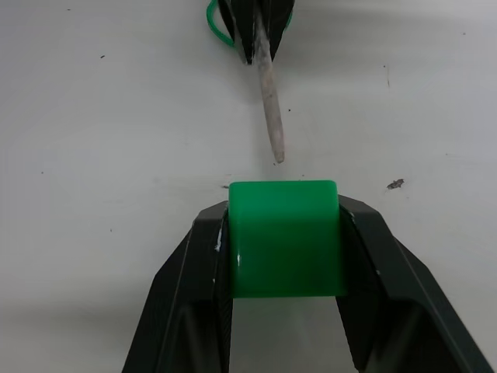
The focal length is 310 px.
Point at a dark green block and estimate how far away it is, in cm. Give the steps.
Location: (283, 236)
Edges: (285, 181), (289, 296)
Size in pixels = sqrt((289 - 285)^2 + (296 - 181)^2) = 115 px
Physical size: about 2.8 cm
Depth = focal length * physical size / size in pixels = 310 * 2.8 / 115 = 7.5 cm
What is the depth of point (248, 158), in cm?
10.6
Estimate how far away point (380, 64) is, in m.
0.127
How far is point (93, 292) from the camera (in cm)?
8.9
